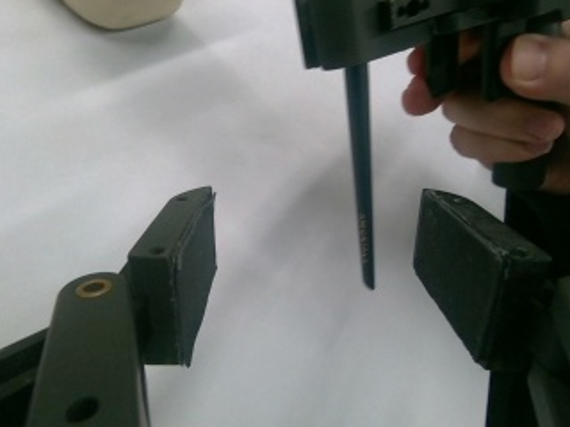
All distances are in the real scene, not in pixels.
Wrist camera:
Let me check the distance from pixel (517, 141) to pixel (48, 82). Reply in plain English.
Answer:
24.3 centimeters or so.
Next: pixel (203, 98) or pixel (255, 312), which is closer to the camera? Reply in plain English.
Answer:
Going with pixel (255, 312).
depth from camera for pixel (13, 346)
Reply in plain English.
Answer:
That's 6.4 centimeters.
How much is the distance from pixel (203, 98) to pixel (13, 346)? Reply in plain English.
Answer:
Looks like 20.6 centimeters.
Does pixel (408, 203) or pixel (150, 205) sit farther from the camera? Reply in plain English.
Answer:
Pixel (408, 203) is deeper.
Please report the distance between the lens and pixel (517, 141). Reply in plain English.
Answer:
Approximately 20.1 centimeters.
